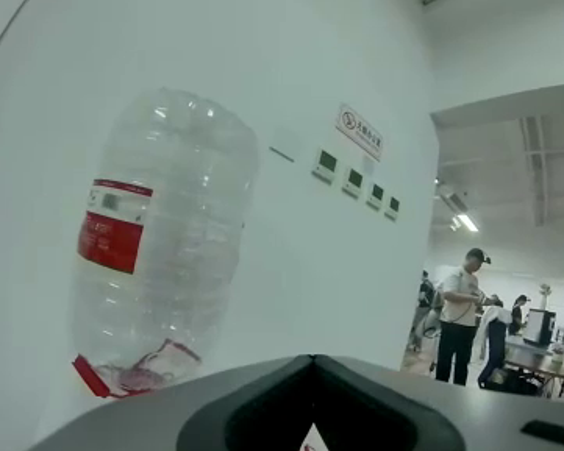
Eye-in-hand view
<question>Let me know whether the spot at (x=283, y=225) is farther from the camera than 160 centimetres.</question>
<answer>no</answer>
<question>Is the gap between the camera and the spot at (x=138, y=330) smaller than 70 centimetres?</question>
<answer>yes</answer>
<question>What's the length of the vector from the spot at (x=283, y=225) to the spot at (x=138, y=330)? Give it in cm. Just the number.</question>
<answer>42.4</answer>
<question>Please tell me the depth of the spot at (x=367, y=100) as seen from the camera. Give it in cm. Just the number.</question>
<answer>83.3</answer>
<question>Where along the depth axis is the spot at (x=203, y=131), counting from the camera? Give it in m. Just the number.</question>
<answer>0.304</answer>
